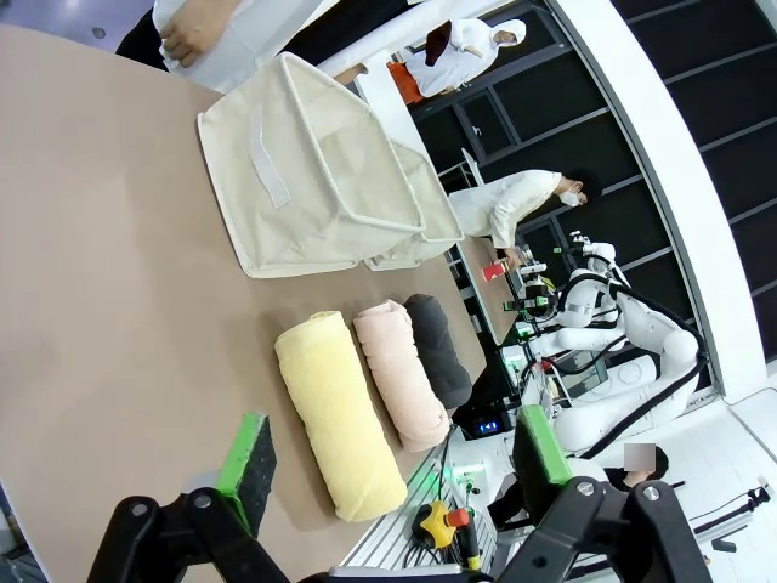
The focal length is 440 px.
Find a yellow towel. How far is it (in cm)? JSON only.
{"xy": [342, 419], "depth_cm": 42.3}
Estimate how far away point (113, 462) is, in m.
0.243
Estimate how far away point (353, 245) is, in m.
0.524
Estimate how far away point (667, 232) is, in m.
4.077
